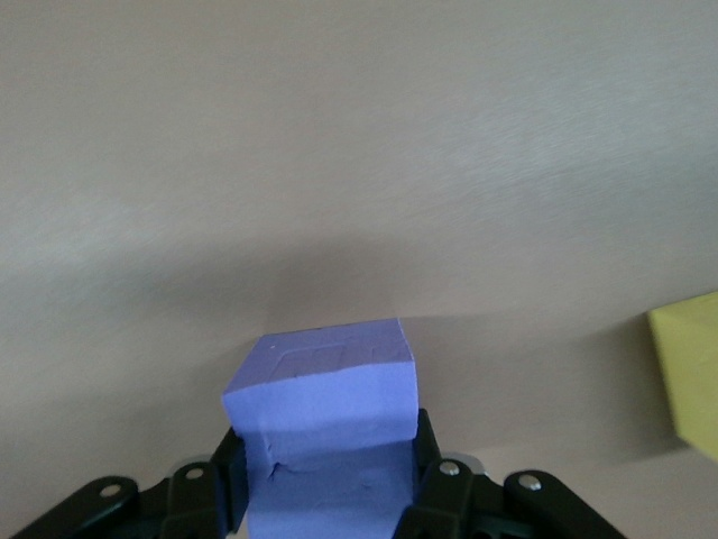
- The spot at (x=276, y=154) — depth, in cm?
- ~18.0 centimeters.
- The spot at (x=461, y=318) closer than 9.2 centimeters to the lens?
- No.
- Looking at this photo, what's the depth of the spot at (x=573, y=201), in cm?
- ~18.0 centimeters.
- What's the camera's distance to the spot at (x=213, y=116), in cm?
- ~17.9 centimeters.
- For this image, determine the depth of the spot at (x=637, y=70). I need it in cm.
- ~17.4 centimeters.
- The spot at (x=276, y=154) to the spot at (x=461, y=318), how far, in cm?
- ~10.4 centimeters.
- i need the depth for the spot at (x=220, y=225)
I need it in cm.
- ~18.4 centimeters.
